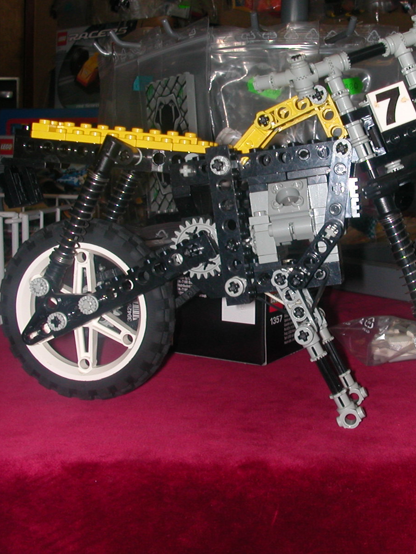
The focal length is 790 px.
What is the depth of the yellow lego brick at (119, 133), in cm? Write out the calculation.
Endpoints: (31, 128), (215, 144)
Actual size ≈ 8.2 cm
Size in pixels = √((215 - 31)² + (144 - 128)²) = 185 px
Depth = focal length · actual size / size in pixels = 790 · 8.2 / 185 = 35.0 cm
